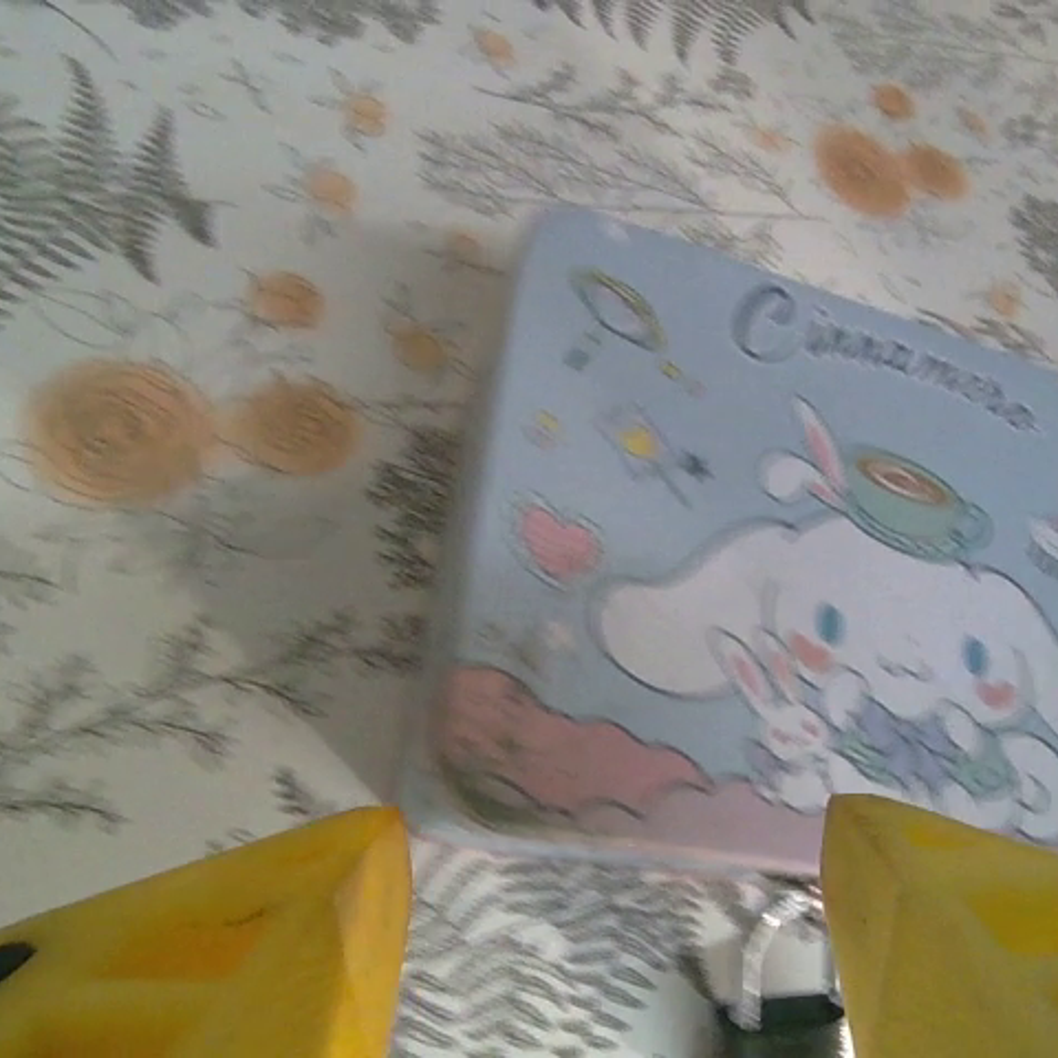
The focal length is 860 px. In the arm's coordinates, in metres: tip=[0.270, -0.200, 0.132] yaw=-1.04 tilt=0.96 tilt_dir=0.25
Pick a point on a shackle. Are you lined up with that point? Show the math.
Shackle: pixel (770, 970)
Spot straight below the gripper: (427, 898)
Error right in the picture ≈ 0.086 m
Error up in the picture ≈ -0.017 m
Picture right, in the arm's axes = (cos(yaw), sin(yaw)) = (cos(-1.04), sin(-1.04)) = (0.506, -0.862)
Picture up, in the arm's axes = (-sin(yaw), cos(yaw)) = (0.862, 0.506)
Move = error right × picture right + error up × picture up = 0.086 × (0.506, -0.862) + (-0.017) × (0.862, 0.506) = (0.029, -0.083) m
Target = tip + move = (0.270, -0.200) + (0.029, -0.083) = (0.299, -0.283) m
Length of the move = √(0.029² + (-0.083)²) = 0.088 m
Lined up (within 0.02 m)? 0.088 ≥ 0.02, so no
